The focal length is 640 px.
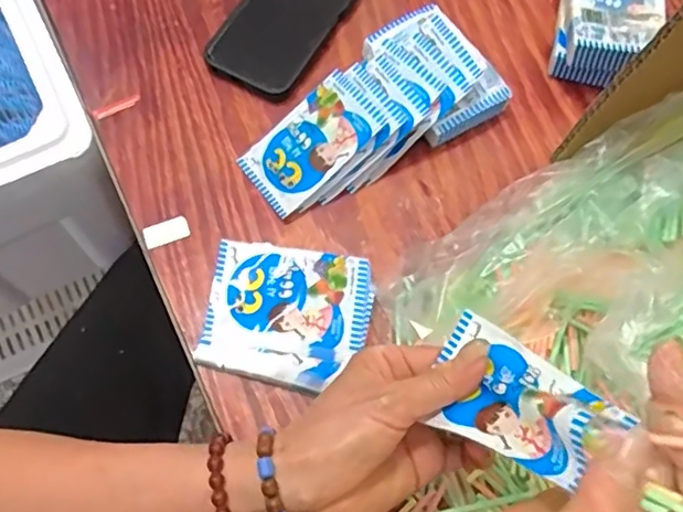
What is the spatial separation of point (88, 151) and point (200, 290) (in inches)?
5.90

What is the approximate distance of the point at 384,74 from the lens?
481mm

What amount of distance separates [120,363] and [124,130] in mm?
217

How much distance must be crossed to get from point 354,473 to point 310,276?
161 mm

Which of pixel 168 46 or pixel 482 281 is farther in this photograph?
pixel 168 46

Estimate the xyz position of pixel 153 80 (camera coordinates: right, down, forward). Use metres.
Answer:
(-0.154, -0.145, 0.522)

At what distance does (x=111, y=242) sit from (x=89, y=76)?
0.169m

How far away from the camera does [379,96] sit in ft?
1.560

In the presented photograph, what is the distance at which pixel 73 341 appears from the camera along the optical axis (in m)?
0.589

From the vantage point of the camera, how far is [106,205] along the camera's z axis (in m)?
0.567

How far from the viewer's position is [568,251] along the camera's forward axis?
15.04 inches

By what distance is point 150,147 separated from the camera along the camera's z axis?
1.630ft

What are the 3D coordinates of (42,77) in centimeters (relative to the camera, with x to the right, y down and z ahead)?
(-23.3, -13.9, 49.2)

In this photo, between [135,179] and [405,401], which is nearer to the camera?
[405,401]

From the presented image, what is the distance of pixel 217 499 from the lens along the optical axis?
30.5 centimetres

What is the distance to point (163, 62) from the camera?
1.736ft

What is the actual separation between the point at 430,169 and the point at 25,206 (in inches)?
12.89

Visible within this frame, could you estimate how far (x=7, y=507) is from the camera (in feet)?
0.982

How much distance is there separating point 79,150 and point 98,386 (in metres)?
0.220

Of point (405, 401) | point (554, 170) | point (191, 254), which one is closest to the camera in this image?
point (405, 401)

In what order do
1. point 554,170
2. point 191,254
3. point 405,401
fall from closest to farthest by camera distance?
point 405,401
point 554,170
point 191,254

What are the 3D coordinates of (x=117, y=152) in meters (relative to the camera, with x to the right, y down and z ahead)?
(-0.174, -0.080, 0.492)

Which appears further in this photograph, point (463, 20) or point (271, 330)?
point (463, 20)
